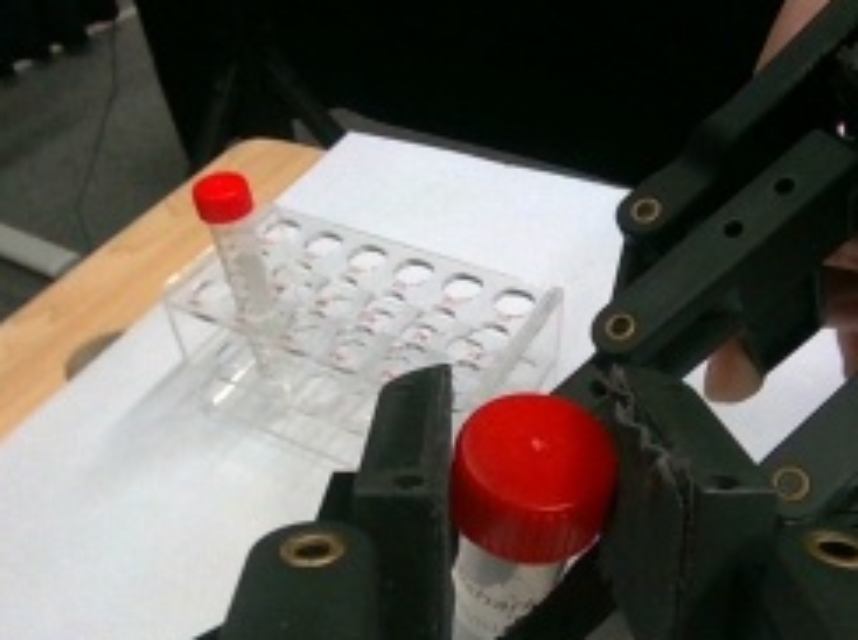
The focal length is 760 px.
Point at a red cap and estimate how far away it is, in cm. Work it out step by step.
Location: (534, 449)
Endpoints: (534, 396), (534, 561)
Span in the image = 561 − 396 = 165 px
True span ≈ 2.1 cm
Depth = focal length × true span ÷ span in the image = 760 × 2.1 ÷ 165 = 9.7 cm
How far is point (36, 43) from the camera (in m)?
2.19
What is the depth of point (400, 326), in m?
0.31
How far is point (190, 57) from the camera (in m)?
1.40
